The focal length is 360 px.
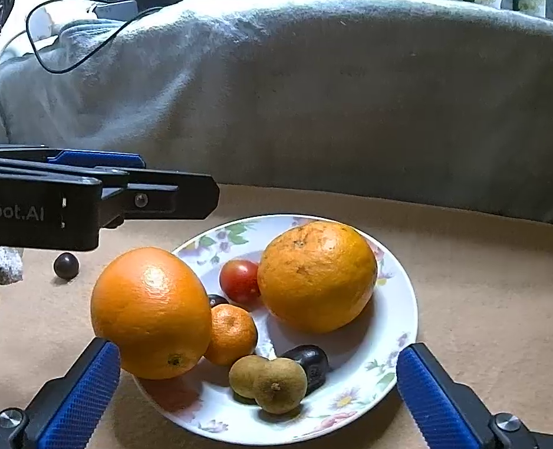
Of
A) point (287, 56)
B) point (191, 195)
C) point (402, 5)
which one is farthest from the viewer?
point (287, 56)

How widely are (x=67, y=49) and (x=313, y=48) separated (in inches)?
11.13

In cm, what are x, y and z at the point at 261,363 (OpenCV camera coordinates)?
(-0.8, 7.5, 18.7)

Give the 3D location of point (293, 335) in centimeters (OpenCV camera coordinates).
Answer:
(1.1, 7.1, 22.7)

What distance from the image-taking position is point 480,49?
0.705 feet

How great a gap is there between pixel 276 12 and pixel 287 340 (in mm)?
246

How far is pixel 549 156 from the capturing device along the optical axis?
0.234m

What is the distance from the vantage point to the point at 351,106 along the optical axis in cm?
27.8

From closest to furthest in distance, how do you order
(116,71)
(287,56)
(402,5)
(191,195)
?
(191,195)
(402,5)
(287,56)
(116,71)

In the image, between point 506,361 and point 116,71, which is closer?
point 506,361

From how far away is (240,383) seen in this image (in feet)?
0.603

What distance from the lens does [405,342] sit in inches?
7.22

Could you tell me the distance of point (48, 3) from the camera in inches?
12.84

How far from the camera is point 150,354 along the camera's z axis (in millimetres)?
154

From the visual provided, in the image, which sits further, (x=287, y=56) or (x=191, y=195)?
(x=287, y=56)

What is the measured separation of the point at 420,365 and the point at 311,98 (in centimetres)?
23.4

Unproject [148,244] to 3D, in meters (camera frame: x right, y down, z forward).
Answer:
(-0.120, 0.018, 0.328)

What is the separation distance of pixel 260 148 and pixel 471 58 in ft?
0.643

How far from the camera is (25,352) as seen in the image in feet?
0.749

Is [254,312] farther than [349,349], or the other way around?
[254,312]

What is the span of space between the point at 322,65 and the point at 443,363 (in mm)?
229

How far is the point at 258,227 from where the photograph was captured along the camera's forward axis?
286 millimetres

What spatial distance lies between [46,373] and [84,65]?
0.312 m
